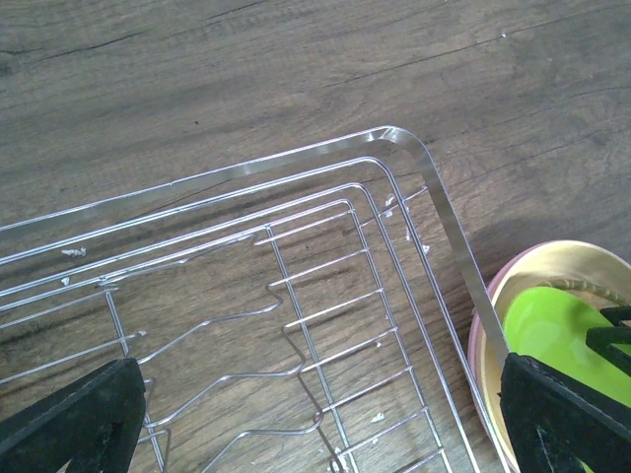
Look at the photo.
### From where this photo was taken, how far away is point 611,62? Answer in cm. Just the number.
41

### Estimate how far point 556,106 lies from point 276,292 in the physical scene. Answer in cm. Just the number.
33

### Is point 252,167 at less than 50cm from the camera?
yes

### Pick the farther one: point 159,168 or point 556,106.
point 556,106

